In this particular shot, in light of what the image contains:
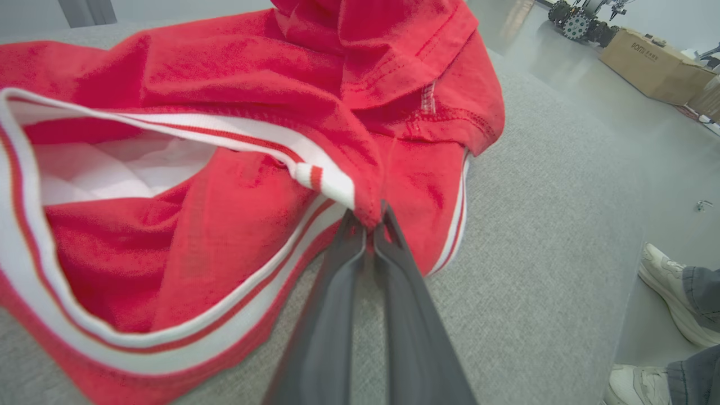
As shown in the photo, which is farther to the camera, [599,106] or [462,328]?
[599,106]

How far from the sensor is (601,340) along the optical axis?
0.149m

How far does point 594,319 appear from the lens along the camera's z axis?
6.14 inches

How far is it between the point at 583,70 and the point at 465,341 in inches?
91.58

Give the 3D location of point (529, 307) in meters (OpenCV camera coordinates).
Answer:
(0.089, 0.059, 0.141)

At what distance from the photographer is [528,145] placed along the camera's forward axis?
9.74 inches

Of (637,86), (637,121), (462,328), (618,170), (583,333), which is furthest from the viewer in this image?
(637,86)

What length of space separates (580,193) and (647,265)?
27.12 inches

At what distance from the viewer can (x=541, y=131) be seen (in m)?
0.273

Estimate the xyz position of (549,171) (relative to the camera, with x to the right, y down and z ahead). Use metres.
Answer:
(0.165, -0.020, 0.233)

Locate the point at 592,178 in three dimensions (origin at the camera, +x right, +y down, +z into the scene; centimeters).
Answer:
(22.2, -1.7, 25.3)

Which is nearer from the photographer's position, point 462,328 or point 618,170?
point 462,328

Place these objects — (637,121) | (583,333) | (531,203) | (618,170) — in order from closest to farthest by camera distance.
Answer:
(583,333) → (531,203) → (618,170) → (637,121)

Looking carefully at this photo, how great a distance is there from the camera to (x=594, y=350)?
143 mm

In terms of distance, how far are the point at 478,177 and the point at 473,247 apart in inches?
2.45

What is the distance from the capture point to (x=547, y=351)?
132 millimetres

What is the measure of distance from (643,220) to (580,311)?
16.9cm

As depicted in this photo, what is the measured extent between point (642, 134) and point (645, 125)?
0.171 m

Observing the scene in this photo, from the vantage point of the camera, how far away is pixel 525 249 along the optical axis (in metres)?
0.168

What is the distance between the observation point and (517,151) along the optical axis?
0.237m

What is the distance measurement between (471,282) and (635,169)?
315mm

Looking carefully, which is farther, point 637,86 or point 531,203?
point 637,86

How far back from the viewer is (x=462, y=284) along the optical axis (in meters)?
0.135
